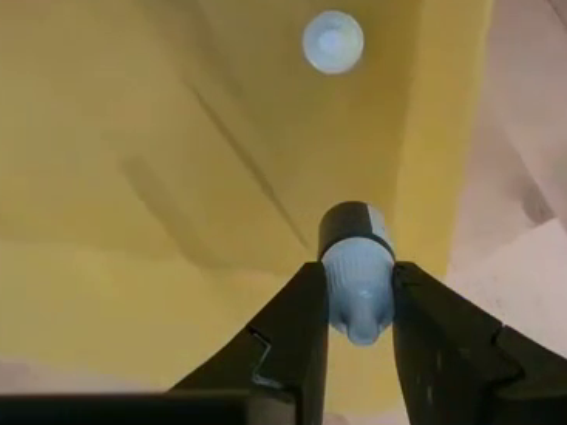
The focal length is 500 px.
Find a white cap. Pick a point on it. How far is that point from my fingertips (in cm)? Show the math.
Where the fingertips would meet: at (368, 289), depth ≈ 10.9 cm
White cap: at (334, 34), depth ≈ 13.7 cm
Forward = object depth − fingertip depth = 13.7 − 10.9 = 2.8 cm
Right of the fingertips ≈ -0.6 cm
Down from the fingertips ≈ -6.5 cm
Total distance = √(forward² + right² + down²) = √(2.8² + (-0.6)² + (-6.5)²) = 7.1 cm
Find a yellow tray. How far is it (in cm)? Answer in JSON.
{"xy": [101, 147], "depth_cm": 19.9}
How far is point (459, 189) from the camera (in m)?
0.191
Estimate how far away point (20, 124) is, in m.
0.199
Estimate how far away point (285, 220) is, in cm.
20.0
